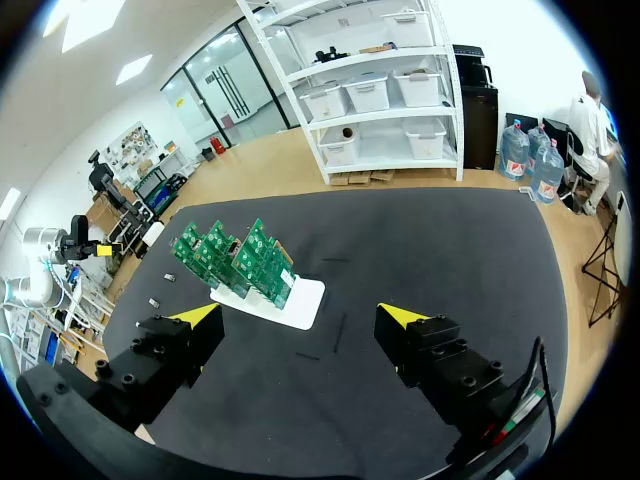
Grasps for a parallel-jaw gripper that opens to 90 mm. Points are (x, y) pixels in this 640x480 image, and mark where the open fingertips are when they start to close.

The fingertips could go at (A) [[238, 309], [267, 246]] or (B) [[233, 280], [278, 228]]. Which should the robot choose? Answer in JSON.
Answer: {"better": "B", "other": "finger_hits_object"}

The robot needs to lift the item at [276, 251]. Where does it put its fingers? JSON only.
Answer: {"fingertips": [[243, 283], [267, 232]]}

